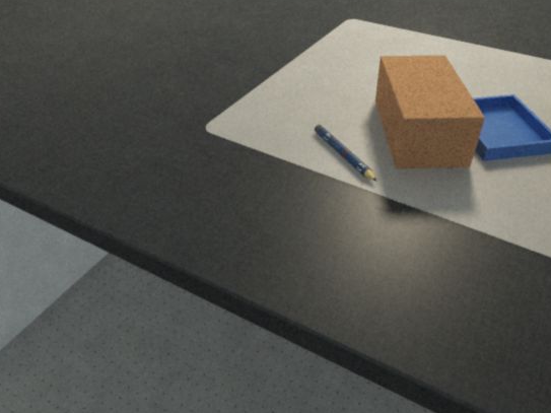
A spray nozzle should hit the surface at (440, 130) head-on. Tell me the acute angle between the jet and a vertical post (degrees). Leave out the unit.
90

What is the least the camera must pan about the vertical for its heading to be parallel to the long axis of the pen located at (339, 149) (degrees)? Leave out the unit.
26

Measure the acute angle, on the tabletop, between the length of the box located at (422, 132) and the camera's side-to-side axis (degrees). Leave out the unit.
89

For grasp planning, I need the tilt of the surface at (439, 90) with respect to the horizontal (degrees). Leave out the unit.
0

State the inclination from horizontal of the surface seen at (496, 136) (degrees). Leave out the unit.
0

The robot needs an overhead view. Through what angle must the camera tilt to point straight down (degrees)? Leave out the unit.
47

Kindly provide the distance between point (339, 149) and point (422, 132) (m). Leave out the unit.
0.088

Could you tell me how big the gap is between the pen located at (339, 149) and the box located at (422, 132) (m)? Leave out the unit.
0.028

